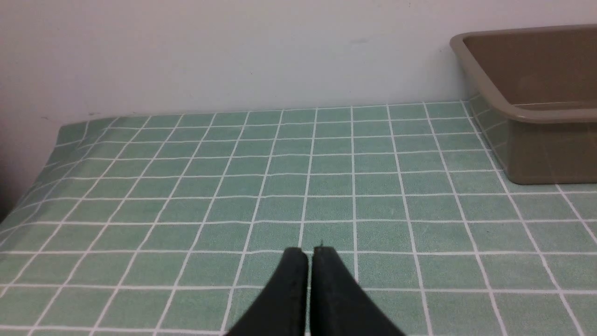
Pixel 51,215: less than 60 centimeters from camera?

Yep

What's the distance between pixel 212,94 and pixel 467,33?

The direct distance between pixel 212,94 and pixel 467,33 works out to 330 millimeters.

